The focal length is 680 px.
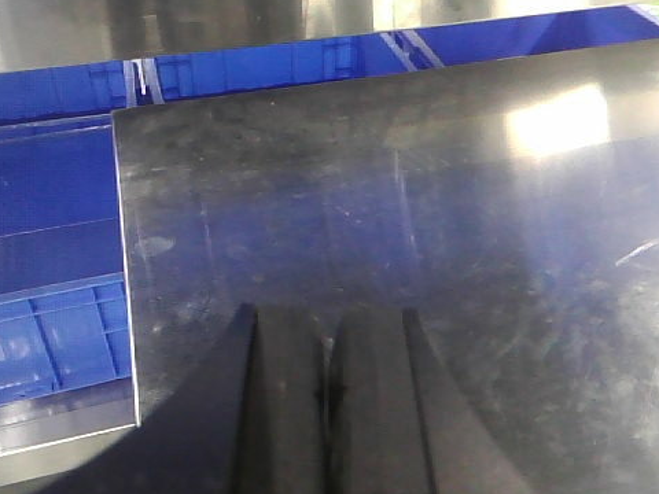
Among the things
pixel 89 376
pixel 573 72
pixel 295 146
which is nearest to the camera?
pixel 295 146

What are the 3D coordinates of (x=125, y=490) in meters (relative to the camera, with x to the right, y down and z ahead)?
(-0.021, 0.024, 0.069)

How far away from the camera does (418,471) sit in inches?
3.08

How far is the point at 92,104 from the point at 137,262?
659 mm

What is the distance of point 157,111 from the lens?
0.53m

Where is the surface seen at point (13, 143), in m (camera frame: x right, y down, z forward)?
(-0.461, -0.151, 0.964)

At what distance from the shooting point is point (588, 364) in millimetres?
362

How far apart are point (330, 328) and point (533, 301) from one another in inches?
4.70

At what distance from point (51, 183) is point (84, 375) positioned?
13.36 inches

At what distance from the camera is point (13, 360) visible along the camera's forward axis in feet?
2.56

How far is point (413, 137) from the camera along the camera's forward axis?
51.4 centimetres

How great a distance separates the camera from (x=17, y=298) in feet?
2.34

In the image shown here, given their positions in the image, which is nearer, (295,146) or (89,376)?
(295,146)

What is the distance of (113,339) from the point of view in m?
0.80

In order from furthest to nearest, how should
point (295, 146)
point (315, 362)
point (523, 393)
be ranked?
1. point (295, 146)
2. point (523, 393)
3. point (315, 362)

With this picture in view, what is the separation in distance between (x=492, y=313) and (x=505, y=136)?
0.18 m

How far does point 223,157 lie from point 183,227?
8.0 centimetres

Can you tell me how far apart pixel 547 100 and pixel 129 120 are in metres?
0.34

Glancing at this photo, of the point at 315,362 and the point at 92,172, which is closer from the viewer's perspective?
the point at 315,362

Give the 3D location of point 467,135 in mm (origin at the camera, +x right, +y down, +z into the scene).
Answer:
(105, -86, 517)

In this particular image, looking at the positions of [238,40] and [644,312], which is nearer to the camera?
[644,312]

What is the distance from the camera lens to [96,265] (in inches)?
39.33

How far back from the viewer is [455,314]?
384 mm
